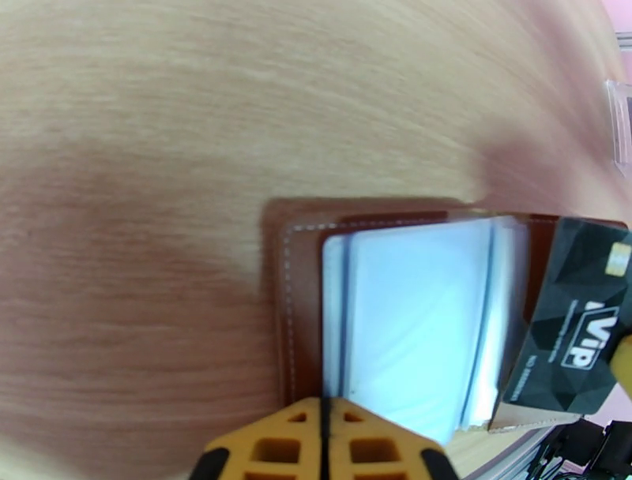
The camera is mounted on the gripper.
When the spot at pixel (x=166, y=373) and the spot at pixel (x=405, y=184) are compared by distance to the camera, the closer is the spot at pixel (x=166, y=373).
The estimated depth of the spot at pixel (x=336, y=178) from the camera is 0.087 meters.
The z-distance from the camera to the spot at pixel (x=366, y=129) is 0.089 meters.
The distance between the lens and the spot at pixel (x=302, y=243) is 0.083 meters.
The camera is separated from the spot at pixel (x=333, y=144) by 0.085 meters.
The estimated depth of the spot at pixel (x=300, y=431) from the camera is 0.070 meters.
